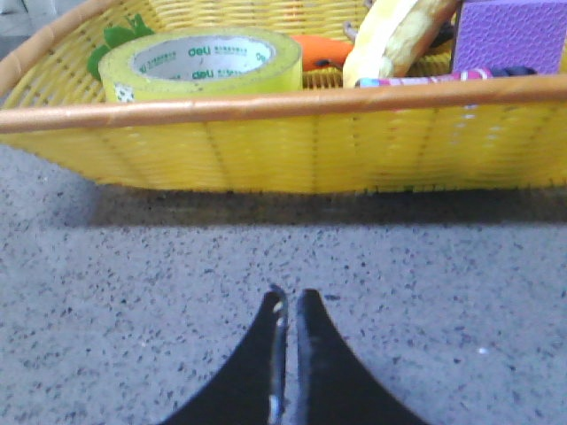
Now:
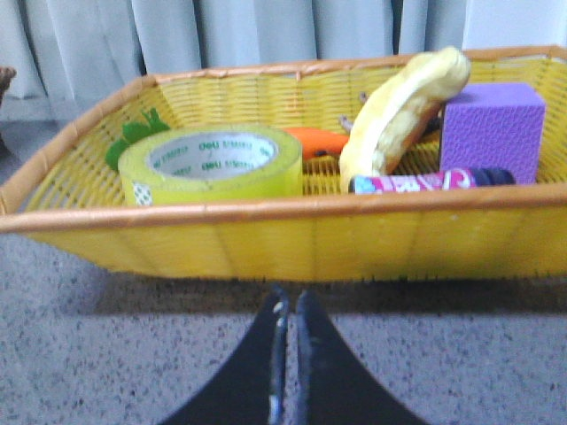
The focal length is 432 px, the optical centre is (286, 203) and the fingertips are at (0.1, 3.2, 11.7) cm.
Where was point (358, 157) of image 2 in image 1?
[364, 63]
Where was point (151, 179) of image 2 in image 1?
[135, 81]
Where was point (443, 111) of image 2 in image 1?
[459, 12]
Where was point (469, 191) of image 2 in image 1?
[491, 81]
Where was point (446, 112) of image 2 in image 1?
[462, 13]
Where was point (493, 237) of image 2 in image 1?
[510, 140]
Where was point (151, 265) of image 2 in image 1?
[139, 175]
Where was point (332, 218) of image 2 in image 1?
[336, 116]
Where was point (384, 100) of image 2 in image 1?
[393, 1]
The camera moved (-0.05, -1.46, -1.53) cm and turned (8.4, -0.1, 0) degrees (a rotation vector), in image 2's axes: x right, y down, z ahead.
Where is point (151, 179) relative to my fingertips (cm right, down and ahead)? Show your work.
Match in image 1: (135, 81)
Lens distortion: small
Corrected for the turn = (135, 81) rotated by (-8.4, 0.1, 0) degrees = (140, 147)
Shift in y = 147 - 179 = -32 px
Pixels from centre = 147 - 203 = -56 px
Depth = (focal length × move down - pixels from centre × move ahead) / shift = (432 × (-1.46) - (-56) × (-1.53)) / (-32) = (-630.72 - 85.68) / (-32) = -716.4 / (-32) = 22.4 cm
Right of the camera = (x - centre x) × depth / focal length = (151 - 286) × 22.4 / 432 = -7.0 cm
Down from the camera = (y - centre y) × depth / focal length = (179 - 203) × 22.4 / 432 = -1.2 cm
From the fingertips = (right, down, depth) - fingertips = (-7.0, -1.2, 22.4) - (0.1, 3.2, 11.7) = (-7.1, -4.4, 10.7) cm
Would the fingertips close on that exact spot? no
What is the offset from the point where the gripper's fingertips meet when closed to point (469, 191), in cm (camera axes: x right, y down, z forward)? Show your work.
Match in image 1: (491, 81)
Lens distortion: small
Corrected for the turn = (491, 81) rotated by (-8.4, 0.1, 0) degrees = (486, 147)
Shift in y = 147 - 191 = -44 px
Pixels from centre = 147 - 203 = -56 px
Depth = (focal length × move down - pixels from centre × move ahead) / shift = (432 × (-1.46) - (-56) × (-1.53)) / (-44) = (-630.72 - 85.68) / (-44) = -716.4 / (-44) = 16.3 cm
Right of the camera = (x - centre x) × depth / focal length = (469 - 286) × 16.3 / 432 = 6.9 cm
Down from the camera = (y - centre y) × depth / focal length = (191 - 203) × 16.3 / 432 = -0.5 cm
From the fingertips = (right, down, depth) - fingertips = (6.9, -0.5, 16.3) - (0.1, 3.2, 11.7) = (6.8, -3.7, 4.6) cm
Would the fingertips close on that exact spot? no
